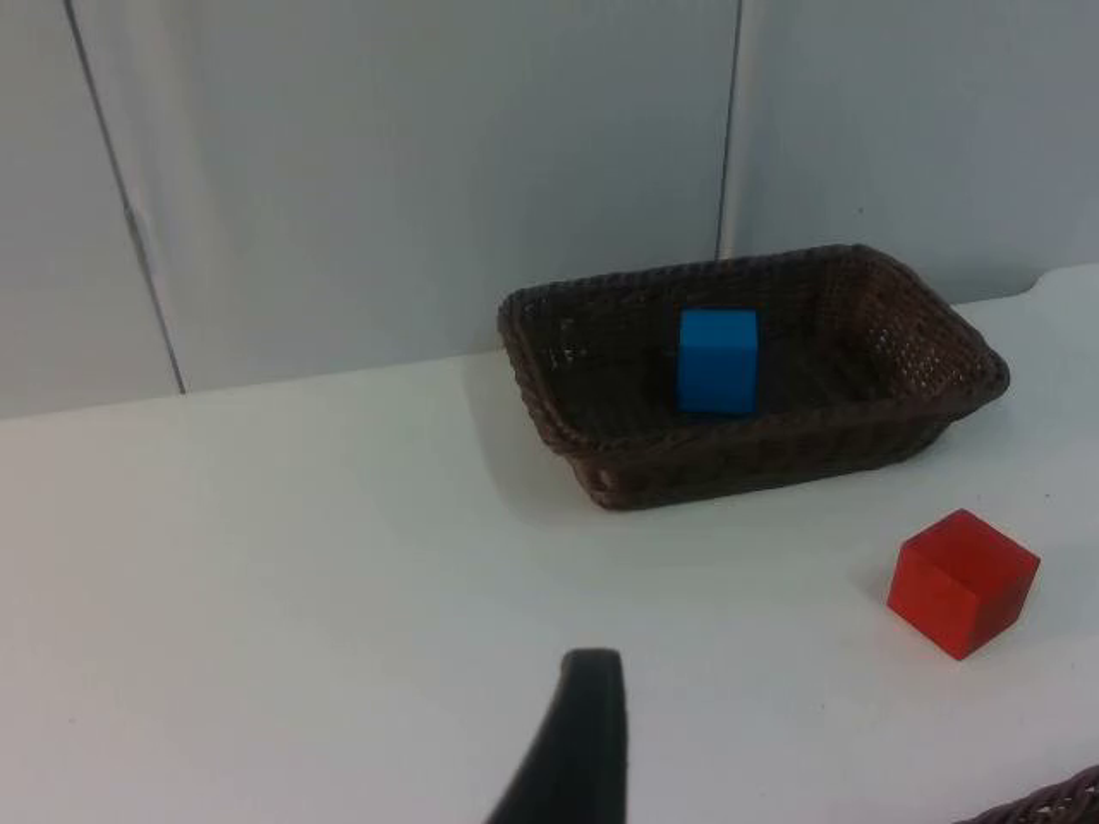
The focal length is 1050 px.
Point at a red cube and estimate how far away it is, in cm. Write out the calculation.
Location: (962, 582)
Opposite edges: (902, 547), (1015, 619)
Apparent size = √((1015 − 902)² + (619 − 547)²) = 134 px
Physical size ≈ 7.4 cm
Distance = focal length × physical size ÷ apparent size = 1050 × 7.4 ÷ 134 = 58.0 cm
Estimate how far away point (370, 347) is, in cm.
76.1
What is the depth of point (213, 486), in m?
0.672
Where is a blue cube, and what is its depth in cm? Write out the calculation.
Location: (716, 359)
Opposite edges: (677, 363), (758, 363)
Apparent size = 758 − 677 = 81 px
Physical size ≈ 5.0 cm
Distance = focal length × physical size ÷ apparent size = 1050 × 5.0 ÷ 81 = 64.8 cm
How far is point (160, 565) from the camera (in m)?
0.617
